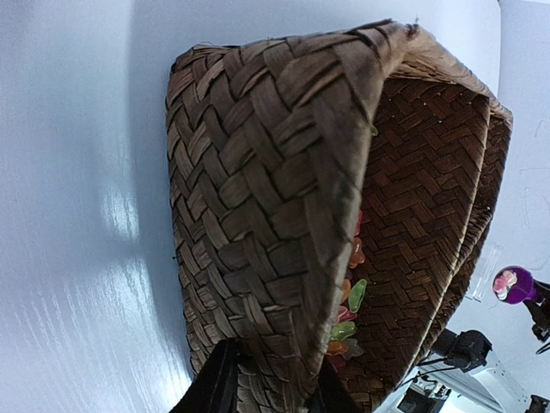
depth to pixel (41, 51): 6.2 cm.
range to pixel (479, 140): 12.2 cm.
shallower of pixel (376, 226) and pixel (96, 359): Pixel (96, 359).
